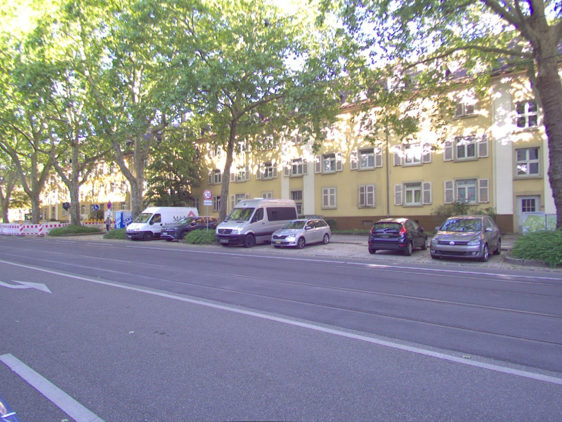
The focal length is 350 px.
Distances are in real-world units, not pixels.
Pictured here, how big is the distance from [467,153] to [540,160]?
4.03 metres

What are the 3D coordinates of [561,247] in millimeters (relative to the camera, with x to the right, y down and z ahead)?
(8621, 1096, 11430)

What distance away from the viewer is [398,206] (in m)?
27.2

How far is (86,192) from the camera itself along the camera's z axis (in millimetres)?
54577

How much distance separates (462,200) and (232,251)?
17368 mm

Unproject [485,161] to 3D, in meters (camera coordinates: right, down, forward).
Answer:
(13.42, -3.14, 24.08)

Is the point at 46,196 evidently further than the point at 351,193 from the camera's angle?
Yes

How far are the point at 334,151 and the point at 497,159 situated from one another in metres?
11.7

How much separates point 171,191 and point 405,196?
2429 centimetres

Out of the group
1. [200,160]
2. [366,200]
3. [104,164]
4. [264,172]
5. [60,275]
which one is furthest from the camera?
[104,164]

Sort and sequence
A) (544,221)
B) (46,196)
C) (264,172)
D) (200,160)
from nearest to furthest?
(544,221) → (264,172) → (200,160) → (46,196)

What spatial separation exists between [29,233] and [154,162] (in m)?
15.3

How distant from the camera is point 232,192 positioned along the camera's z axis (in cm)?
3688

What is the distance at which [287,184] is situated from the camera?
32878mm

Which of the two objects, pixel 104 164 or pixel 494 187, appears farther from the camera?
pixel 104 164

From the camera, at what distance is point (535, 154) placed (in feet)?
80.3

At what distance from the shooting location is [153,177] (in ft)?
127

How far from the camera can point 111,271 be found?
943 cm

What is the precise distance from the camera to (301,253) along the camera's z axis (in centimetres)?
1624

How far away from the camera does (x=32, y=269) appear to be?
32.8 ft

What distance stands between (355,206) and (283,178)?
299 inches

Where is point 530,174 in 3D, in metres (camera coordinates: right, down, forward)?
(15.38, -2.21, 22.74)

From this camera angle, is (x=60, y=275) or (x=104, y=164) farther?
(x=104, y=164)
